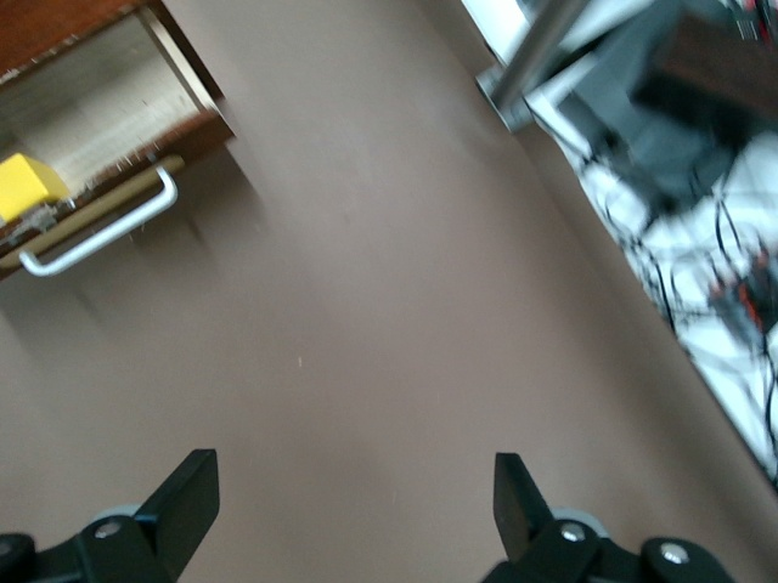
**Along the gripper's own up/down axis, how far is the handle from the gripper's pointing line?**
11.7 centimetres up

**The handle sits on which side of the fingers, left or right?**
left

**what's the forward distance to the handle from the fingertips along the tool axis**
roughly 32.7 centimetres

